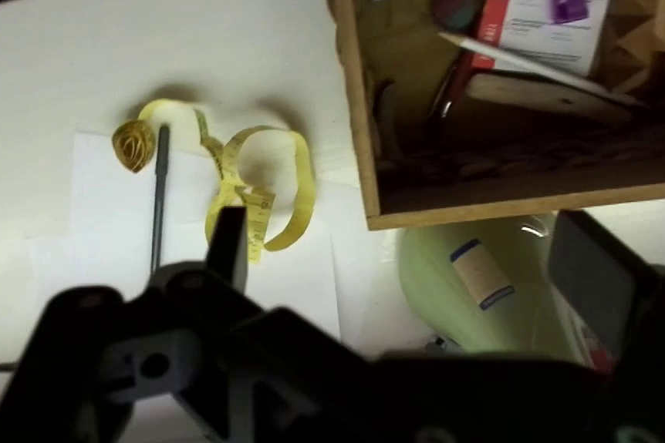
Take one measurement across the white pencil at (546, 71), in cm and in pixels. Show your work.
Real size ≈ 15.9 cm
Opposite edges: (440, 33), (640, 105)
Size in pixels = √((640 − 440)² + (105 − 33)²) = 213 px
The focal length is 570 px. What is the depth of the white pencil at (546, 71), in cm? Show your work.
Depth = focal length × real size / size in pixels = 570 × 15.9 / 213 = 42.5 cm
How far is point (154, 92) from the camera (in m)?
0.468
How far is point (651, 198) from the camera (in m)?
0.339
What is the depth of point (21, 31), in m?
0.466
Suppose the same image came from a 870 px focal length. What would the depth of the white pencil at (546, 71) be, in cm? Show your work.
Depth = focal length × real size / size in pixels = 870 × 15.9 / 213 = 64.9 cm
